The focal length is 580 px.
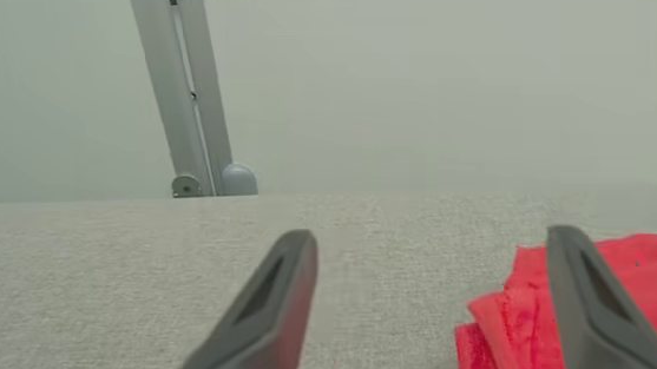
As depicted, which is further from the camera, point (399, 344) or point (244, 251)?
point (244, 251)

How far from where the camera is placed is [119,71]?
0.706m

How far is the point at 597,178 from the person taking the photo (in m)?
0.721

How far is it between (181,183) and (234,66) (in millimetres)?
170

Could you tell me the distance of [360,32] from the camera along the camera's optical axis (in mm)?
666

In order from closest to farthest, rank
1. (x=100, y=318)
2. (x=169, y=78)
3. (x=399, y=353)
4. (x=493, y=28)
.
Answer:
(x=399, y=353), (x=100, y=318), (x=493, y=28), (x=169, y=78)

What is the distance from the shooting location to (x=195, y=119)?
28.87 inches

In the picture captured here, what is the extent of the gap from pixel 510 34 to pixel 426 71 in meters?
0.104

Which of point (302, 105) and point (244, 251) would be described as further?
point (302, 105)

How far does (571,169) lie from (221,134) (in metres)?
0.447

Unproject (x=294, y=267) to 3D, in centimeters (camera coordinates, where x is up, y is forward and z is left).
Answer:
(-1.4, 9.8, 0.5)

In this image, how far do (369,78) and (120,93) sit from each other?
292 millimetres

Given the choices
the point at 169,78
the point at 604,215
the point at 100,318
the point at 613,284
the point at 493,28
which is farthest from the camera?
the point at 169,78

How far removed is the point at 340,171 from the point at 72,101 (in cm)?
32.5

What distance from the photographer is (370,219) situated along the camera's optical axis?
391 mm

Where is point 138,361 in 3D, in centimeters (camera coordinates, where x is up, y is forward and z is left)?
(-8.2, 28.1, 8.7)

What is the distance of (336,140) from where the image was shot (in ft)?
2.409

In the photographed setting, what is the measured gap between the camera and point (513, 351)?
198 mm

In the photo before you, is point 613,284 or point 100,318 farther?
point 100,318

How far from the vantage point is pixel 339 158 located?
0.746m

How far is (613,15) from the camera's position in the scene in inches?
24.62

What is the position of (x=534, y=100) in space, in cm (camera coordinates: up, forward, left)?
(10.2, 68.2, -25.0)

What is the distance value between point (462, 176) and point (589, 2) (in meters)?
0.255
